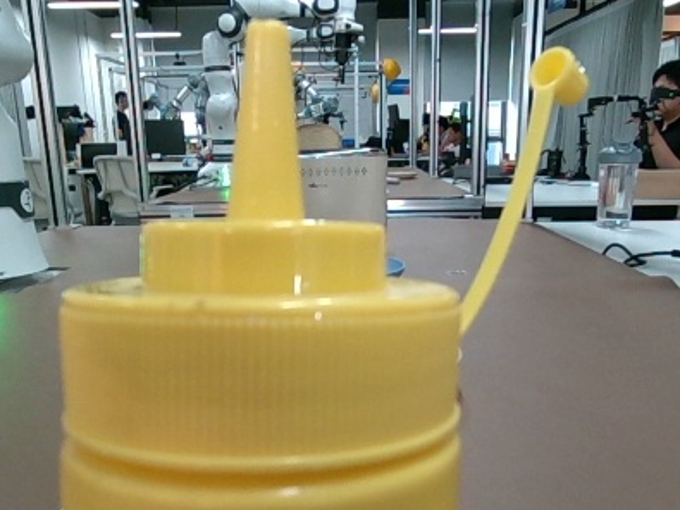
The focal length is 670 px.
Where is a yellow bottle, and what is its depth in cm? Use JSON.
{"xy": [262, 454], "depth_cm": 7.9}
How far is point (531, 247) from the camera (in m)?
1.265
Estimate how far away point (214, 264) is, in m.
0.084
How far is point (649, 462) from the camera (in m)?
0.422
